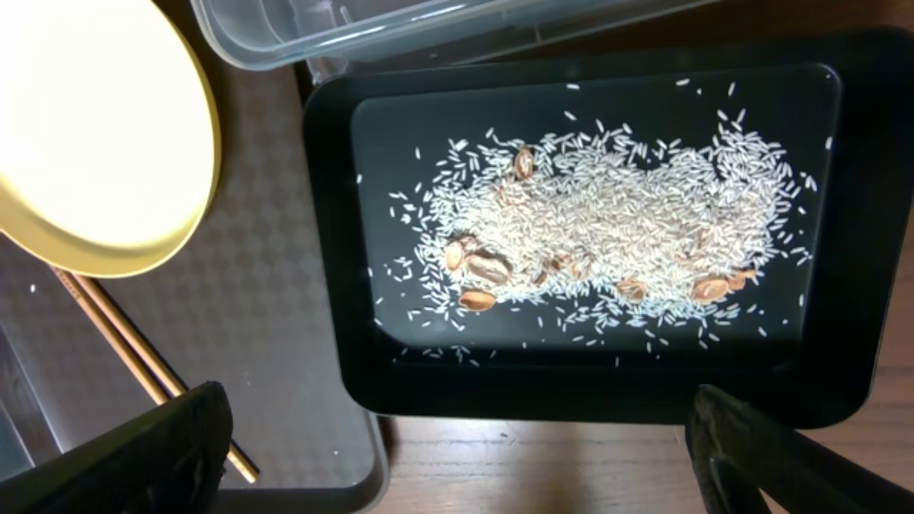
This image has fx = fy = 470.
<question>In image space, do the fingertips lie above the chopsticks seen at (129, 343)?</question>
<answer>No</answer>
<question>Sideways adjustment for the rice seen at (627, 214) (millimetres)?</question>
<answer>Right: 93mm</answer>
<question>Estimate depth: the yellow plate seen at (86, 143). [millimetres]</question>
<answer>Approximately 287mm</answer>
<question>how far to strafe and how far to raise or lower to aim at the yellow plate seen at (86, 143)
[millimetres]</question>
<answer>Left: 230mm, then up: 16mm</answer>
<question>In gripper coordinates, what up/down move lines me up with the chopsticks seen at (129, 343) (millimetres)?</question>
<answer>Down: 123mm</answer>
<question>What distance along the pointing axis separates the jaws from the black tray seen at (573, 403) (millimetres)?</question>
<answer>Approximately 140mm</answer>
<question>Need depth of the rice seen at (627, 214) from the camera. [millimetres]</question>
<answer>Approximately 248mm</answer>
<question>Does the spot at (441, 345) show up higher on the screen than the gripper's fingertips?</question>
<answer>Yes</answer>
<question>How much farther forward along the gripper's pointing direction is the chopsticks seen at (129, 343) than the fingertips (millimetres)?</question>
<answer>Approximately 199mm</answer>
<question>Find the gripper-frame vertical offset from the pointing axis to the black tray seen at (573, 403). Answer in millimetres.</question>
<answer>Down: 122mm</answer>
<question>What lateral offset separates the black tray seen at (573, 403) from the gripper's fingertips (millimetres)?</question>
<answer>Right: 70mm</answer>
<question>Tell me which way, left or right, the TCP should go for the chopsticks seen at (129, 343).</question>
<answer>Left</answer>
